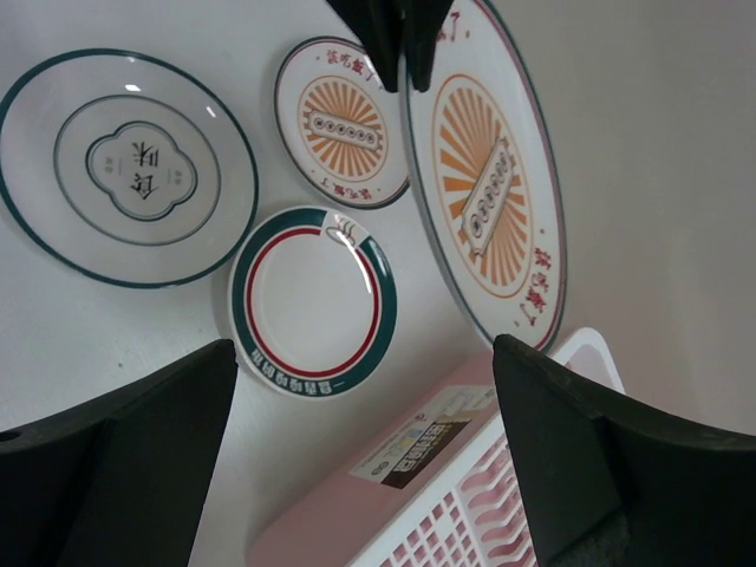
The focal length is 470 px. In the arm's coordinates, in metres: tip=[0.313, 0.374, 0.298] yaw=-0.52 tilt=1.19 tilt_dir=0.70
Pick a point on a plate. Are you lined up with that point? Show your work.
Plate: at (130, 171)
Going straight down, the gripper lands at: (147, 363)
Gap right in the picture ~ -0.024 m
Gap up in the picture ~ 0.143 m
Picture right, in the arm's axes = (cos(yaw), sin(yaw)) = (cos(-0.52), sin(-0.52)) = (0.868, -0.497)
Picture up, in the arm's axes = (-sin(yaw), cos(yaw)) = (0.497, 0.868)
Move = gap right * picture right + gap up * picture up = -0.024 * (0.868, -0.497) + 0.143 * (0.497, 0.868) = (0.050, 0.136) m
Target = tip + move = (0.313, 0.374) + (0.050, 0.136) = (0.363, 0.510) m
Length of the move = sqrt(0.050**2 + 0.136**2) = 0.145 m
Lined up (within 0.02 m)? 0.145 >= 0.02, so no
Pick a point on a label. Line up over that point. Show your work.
Label: at (416, 443)
Going straight down, the gripper lands at: (147, 363)
Gap right in the picture ~ 0.205 m
Gap up in the picture ~ -0.070 m
Picture right, in the arm's axes = (cos(yaw), sin(yaw)) = (cos(-0.52), sin(-0.52)) = (0.868, -0.497)
Picture up, in the arm's axes = (-sin(yaw), cos(yaw)) = (0.497, 0.868)
Move = gap right * picture right + gap up * picture up = 0.205 * (0.868, -0.497) + (-0.070) * (0.497, 0.868) = (0.143, -0.163) m
Target = tip + move = (0.313, 0.374) + (0.143, -0.163) = (0.456, 0.211) m
Length of the move = sqrt(0.143**2 + (-0.163)**2) = 0.217 m
Lined up to begin with (within 0.02 m)? 0.217 >= 0.02, so no
